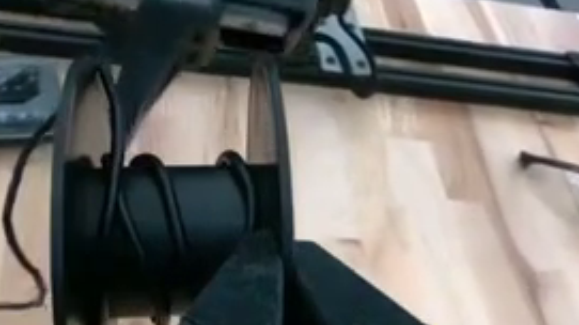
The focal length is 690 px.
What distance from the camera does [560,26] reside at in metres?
0.832

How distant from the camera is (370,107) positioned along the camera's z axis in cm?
65.2

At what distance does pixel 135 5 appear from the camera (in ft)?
0.809

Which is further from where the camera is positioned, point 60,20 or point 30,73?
point 60,20

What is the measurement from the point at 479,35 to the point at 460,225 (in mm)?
279

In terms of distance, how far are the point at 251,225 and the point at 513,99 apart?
62.4 centimetres

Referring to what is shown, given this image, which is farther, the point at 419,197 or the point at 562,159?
the point at 562,159

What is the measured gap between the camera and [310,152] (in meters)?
0.594

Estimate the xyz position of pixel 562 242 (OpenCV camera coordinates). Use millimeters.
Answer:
(227, 67, 604)

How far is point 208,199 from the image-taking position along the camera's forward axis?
12.6cm

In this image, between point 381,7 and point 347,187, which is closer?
point 347,187

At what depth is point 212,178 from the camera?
0.418ft

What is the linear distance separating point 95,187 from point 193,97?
483 millimetres

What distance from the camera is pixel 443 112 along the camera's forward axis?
2.221ft

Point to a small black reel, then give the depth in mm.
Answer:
(163, 217), 123 mm

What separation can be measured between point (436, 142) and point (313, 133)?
11.9cm

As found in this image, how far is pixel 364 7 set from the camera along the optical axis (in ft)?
2.464

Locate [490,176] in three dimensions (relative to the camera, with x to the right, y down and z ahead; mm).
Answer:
(176, 12, 634)
